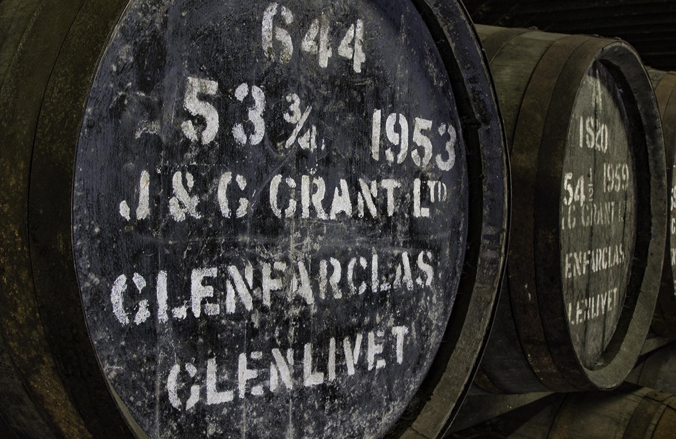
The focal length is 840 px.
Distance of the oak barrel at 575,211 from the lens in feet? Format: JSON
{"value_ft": 6.0}

